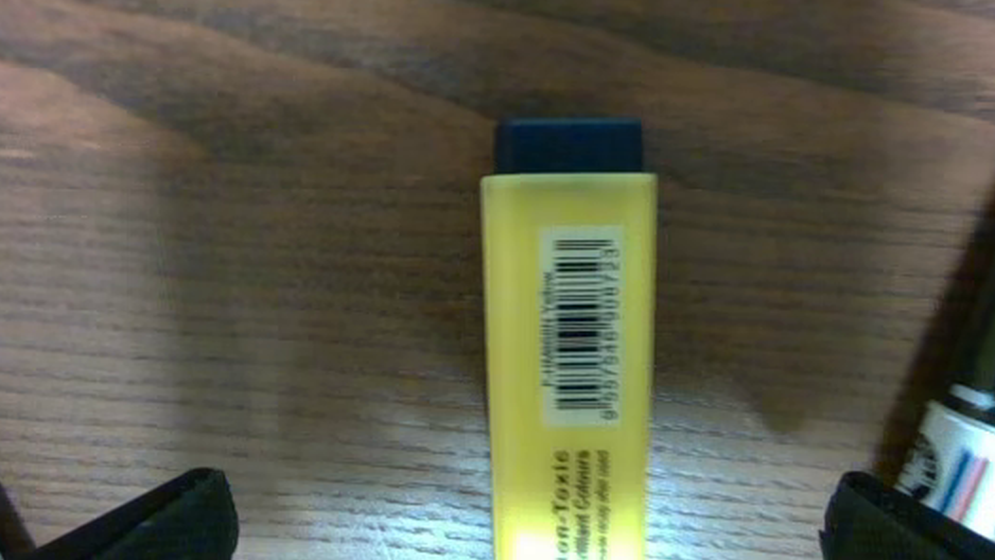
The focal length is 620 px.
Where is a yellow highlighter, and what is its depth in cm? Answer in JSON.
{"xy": [568, 190], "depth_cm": 8.8}
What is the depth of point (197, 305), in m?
0.106
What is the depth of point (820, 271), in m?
0.105
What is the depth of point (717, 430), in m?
0.110
